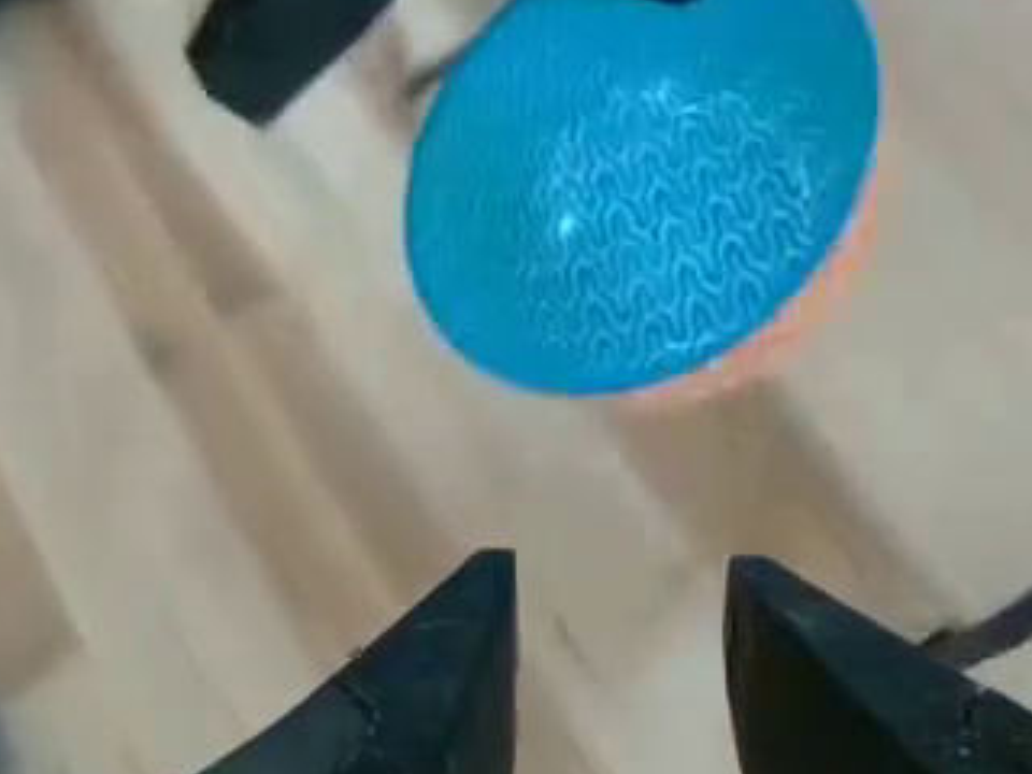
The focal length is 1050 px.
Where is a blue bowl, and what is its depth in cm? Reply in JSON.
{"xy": [640, 166], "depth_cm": 27.5}
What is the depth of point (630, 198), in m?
0.27
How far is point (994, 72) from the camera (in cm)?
39.8
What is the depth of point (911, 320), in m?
0.36
